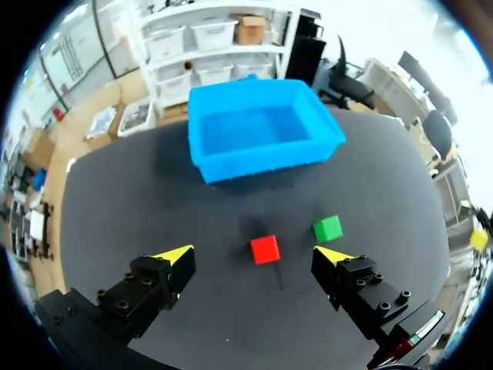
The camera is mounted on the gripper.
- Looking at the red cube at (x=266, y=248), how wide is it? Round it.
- 3 centimetres.
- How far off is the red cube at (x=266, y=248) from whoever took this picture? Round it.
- 19 centimetres.
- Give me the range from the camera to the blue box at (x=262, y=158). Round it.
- 22 centimetres.
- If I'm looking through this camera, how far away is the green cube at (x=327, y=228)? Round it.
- 20 centimetres.
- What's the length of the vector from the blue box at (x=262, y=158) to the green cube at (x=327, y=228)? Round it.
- 13 centimetres.
